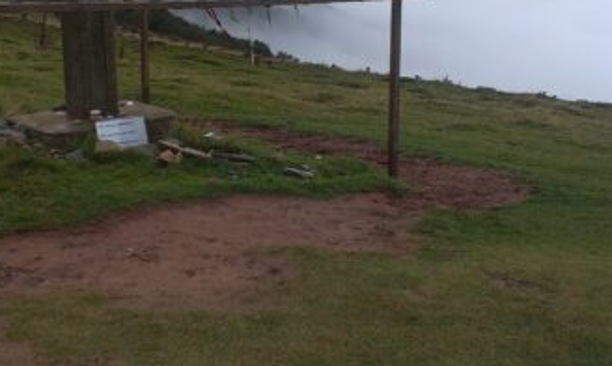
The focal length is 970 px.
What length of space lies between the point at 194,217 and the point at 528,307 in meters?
3.81

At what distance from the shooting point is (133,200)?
10645 millimetres

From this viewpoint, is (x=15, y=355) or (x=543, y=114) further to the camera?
(x=543, y=114)

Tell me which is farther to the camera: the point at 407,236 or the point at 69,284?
the point at 407,236

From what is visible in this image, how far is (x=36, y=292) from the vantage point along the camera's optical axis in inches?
327

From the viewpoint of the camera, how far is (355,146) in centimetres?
1533

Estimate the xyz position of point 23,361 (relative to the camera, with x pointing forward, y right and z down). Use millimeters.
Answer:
(7004, -1989, 1251)

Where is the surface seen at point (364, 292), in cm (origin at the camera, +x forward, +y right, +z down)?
(853, 52, 95)

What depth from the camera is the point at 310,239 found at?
1000cm

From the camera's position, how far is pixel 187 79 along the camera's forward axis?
23417 millimetres

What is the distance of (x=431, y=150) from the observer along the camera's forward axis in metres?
15.5

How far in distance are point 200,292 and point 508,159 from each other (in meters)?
8.19

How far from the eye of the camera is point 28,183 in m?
10.8

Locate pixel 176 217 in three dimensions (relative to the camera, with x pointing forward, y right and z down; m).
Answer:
(10.42, -1.37, 0.36)

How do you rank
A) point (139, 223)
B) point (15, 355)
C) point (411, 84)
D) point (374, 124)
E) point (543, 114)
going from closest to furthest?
point (15, 355) < point (139, 223) < point (374, 124) < point (543, 114) < point (411, 84)

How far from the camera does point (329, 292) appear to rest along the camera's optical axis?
8.48 m

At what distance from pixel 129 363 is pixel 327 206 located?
4737 mm

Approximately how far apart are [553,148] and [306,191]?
24.1 ft

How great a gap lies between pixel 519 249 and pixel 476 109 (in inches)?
647

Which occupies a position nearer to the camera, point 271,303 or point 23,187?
point 271,303

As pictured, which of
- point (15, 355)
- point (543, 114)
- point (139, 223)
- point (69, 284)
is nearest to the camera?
point (15, 355)

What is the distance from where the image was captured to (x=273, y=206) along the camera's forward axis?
11.2 metres

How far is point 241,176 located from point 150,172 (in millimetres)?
1117
